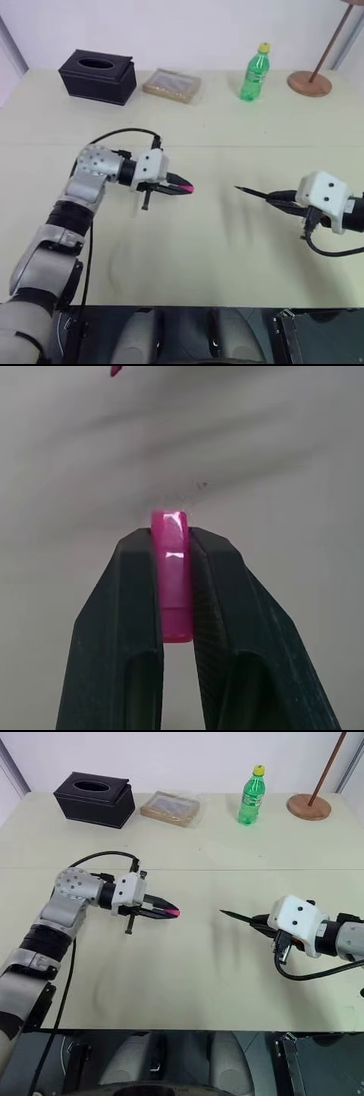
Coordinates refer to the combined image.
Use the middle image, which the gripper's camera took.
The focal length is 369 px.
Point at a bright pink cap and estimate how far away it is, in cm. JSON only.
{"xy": [171, 567], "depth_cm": 8.7}
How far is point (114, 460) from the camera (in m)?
0.245
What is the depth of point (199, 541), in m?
0.085
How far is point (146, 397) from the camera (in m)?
0.275
